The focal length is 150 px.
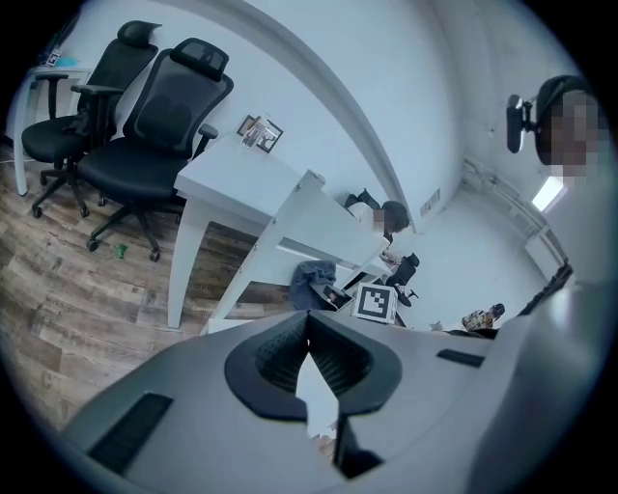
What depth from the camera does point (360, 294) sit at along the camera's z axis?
9.71 inches

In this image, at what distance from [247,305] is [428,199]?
115.51 inches

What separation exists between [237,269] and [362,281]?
887 mm

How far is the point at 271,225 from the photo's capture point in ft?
0.762

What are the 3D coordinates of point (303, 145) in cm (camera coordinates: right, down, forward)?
(-2.9, -80.1, 104.8)

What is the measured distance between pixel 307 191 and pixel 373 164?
1.599 meters

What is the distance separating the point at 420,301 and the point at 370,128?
10.043 feet

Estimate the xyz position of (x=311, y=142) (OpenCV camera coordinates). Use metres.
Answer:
(0.033, -0.833, 1.050)

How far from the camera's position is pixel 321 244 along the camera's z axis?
296mm

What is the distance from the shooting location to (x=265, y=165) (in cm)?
55.2

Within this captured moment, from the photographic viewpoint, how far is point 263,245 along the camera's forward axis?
244mm

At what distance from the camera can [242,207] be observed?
0.725ft

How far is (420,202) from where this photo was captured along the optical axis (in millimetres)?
1965

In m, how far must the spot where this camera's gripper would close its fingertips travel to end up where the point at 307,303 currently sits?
0.238

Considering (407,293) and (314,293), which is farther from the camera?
(407,293)

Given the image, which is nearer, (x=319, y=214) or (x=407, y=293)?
(x=319, y=214)

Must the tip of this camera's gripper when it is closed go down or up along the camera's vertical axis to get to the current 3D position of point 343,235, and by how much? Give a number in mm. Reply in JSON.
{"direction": "up", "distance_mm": 71}

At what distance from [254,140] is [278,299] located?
1049 millimetres

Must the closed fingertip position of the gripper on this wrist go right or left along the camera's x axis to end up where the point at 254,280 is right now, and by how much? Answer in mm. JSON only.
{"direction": "left", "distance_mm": 118}

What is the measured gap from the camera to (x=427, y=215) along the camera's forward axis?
2.379m

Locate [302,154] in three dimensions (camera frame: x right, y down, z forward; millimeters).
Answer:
(-38, -741, 1100)

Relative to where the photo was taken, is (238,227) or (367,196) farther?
(367,196)

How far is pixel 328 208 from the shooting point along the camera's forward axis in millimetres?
245

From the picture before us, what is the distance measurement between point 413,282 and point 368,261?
3.012 meters

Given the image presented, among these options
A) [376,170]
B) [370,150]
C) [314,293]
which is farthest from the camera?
[376,170]

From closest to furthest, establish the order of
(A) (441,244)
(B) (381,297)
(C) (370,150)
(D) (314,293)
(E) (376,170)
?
1. (B) (381,297)
2. (D) (314,293)
3. (C) (370,150)
4. (E) (376,170)
5. (A) (441,244)

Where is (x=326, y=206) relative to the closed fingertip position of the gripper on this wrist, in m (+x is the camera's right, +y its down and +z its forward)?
(0.025, -0.116, 0.131)
